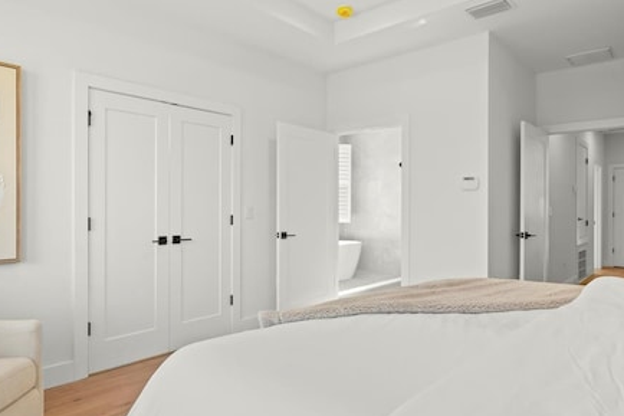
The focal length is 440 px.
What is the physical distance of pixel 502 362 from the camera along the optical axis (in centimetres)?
99

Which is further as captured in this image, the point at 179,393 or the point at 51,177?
the point at 51,177

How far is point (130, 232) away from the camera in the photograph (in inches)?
130

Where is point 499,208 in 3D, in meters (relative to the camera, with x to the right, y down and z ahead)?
(1.69, 0.00, 3.89)

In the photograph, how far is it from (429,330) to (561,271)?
5266 mm

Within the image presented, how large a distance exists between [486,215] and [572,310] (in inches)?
92.3

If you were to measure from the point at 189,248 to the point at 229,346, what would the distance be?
8.10 ft

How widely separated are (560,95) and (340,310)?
4.20 meters

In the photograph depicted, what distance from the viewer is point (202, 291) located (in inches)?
147

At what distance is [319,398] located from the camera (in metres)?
0.93

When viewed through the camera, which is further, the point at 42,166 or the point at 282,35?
the point at 282,35

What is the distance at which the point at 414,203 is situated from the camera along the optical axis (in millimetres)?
4149

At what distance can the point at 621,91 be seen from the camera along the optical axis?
416cm

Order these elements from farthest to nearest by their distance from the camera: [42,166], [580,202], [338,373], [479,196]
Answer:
[580,202] > [479,196] > [42,166] > [338,373]

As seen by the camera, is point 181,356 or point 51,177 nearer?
point 181,356

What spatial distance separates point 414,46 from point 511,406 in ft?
12.4

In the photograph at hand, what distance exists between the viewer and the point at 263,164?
4.23 metres

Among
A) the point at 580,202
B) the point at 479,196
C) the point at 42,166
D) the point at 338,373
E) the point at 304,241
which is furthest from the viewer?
the point at 580,202

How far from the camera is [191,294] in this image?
367 cm

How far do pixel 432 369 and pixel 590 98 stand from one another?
14.6ft

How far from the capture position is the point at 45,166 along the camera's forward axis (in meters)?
2.89

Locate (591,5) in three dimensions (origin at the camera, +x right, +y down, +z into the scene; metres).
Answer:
(2.03, -1.47, 3.12)

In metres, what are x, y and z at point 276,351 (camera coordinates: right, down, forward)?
(-0.10, 0.40, 1.23)
